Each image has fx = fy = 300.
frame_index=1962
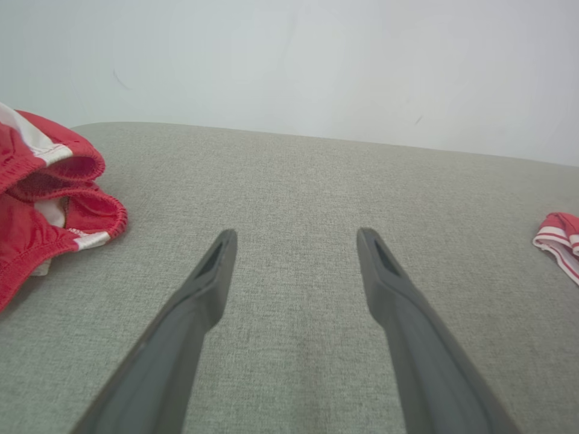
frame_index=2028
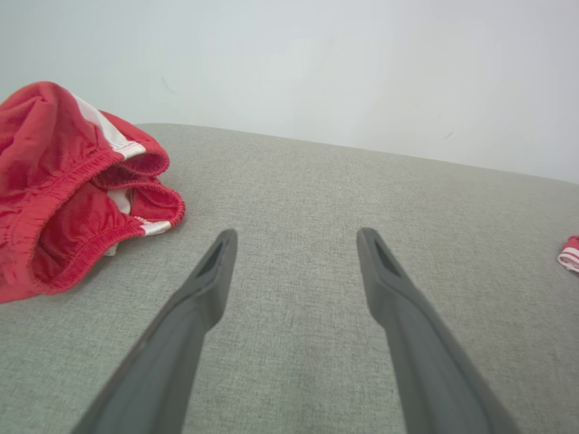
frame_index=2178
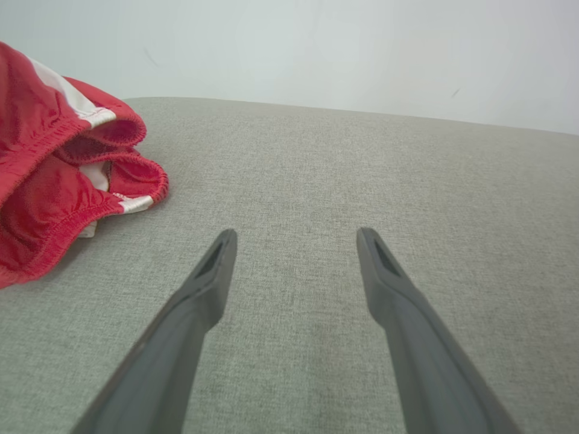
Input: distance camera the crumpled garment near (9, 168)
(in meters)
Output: Approximately 0.154 meters
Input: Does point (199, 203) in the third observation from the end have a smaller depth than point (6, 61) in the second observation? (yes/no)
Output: Yes
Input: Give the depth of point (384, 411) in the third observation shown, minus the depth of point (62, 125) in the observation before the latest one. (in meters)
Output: -0.061 meters
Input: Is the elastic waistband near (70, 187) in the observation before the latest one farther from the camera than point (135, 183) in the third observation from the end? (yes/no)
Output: No
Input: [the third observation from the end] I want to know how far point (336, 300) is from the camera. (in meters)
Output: Approximately 0.187 meters
